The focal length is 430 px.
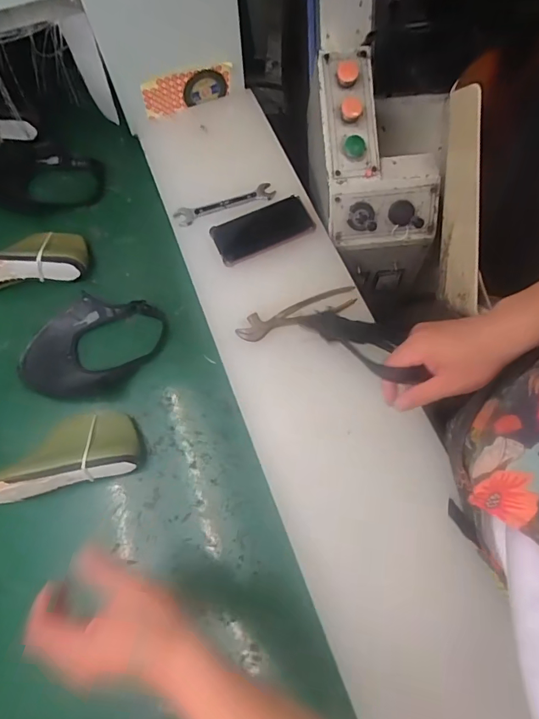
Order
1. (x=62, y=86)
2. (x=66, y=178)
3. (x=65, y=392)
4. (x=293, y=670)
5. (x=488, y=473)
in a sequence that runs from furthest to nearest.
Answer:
(x=66, y=178) → (x=62, y=86) → (x=65, y=392) → (x=293, y=670) → (x=488, y=473)

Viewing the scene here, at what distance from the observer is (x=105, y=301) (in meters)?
0.75

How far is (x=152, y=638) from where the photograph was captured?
1.234ft

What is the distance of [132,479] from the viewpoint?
0.64m

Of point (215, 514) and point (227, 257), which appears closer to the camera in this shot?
point (215, 514)

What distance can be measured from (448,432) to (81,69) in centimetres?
80.1

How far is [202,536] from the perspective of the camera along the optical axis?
1.991 feet

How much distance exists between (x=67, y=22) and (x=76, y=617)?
2.549 feet

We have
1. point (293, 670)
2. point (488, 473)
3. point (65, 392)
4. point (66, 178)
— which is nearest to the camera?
point (488, 473)

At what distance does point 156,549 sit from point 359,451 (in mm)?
312

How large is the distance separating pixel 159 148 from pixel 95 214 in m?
0.17

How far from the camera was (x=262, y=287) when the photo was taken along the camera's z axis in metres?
0.69

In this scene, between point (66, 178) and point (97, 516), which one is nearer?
point (97, 516)

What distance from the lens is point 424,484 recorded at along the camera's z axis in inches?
22.11

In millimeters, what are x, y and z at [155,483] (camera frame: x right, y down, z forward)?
(-168, 183, 638)

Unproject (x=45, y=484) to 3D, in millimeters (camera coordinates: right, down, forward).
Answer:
(-304, 170, 590)

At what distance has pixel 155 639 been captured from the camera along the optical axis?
37.6 cm

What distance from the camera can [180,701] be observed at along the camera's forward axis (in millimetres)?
353

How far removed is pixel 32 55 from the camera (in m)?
0.69

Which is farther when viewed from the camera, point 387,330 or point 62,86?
point 62,86

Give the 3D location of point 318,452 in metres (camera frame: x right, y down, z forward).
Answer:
(0.068, 0.129, 0.605)

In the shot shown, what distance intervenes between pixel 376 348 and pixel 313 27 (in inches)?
27.08

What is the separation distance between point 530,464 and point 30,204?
0.88 metres
